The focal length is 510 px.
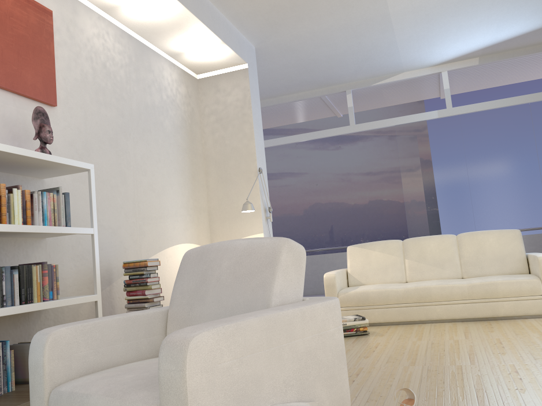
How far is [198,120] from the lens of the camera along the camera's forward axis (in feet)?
21.4

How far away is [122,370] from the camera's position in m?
1.95

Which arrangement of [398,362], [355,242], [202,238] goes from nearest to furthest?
[398,362] → [202,238] → [355,242]

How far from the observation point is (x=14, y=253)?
3.48 metres

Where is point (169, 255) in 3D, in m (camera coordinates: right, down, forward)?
(-1.08, 0.56, 5.44)

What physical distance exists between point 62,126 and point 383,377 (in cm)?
305

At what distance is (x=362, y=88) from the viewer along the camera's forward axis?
340 inches

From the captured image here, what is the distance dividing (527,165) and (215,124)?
4717 millimetres

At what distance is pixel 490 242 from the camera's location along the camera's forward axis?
5.44 m

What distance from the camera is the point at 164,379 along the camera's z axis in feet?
4.78

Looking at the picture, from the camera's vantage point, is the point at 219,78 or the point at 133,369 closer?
the point at 133,369

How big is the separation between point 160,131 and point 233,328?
4322 mm

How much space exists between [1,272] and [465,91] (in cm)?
867

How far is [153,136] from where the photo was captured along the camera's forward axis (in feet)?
17.8

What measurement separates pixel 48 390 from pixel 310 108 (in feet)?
27.1

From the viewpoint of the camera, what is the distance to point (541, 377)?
275 centimetres

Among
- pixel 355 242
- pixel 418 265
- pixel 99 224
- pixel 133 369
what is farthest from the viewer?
pixel 355 242

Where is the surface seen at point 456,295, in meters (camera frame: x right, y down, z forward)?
(1.77, 0.89, 4.92)

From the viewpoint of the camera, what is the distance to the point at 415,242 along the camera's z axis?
226 inches

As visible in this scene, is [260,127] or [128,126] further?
[260,127]

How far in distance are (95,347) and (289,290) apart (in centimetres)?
81

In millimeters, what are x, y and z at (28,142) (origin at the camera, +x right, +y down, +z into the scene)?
(-1774, -440, 3733)

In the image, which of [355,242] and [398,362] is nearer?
[398,362]
